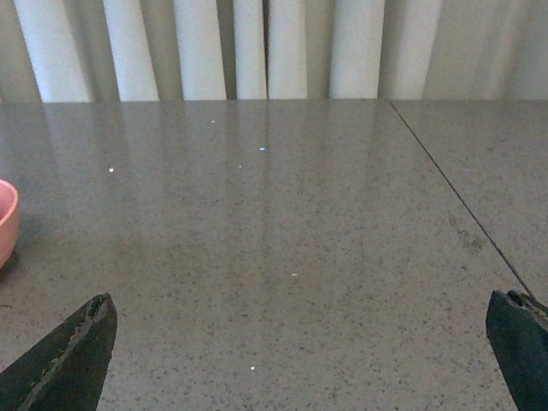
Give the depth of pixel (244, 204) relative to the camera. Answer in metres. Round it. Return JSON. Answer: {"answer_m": 0.44}
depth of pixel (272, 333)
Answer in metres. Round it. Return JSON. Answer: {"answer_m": 0.30}
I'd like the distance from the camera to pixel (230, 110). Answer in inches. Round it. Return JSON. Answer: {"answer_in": 26}
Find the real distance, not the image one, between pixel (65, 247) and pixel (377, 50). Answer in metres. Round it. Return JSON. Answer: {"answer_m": 0.53}
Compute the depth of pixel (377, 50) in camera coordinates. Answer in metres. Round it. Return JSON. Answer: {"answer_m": 0.69}
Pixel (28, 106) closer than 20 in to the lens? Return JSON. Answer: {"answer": false}
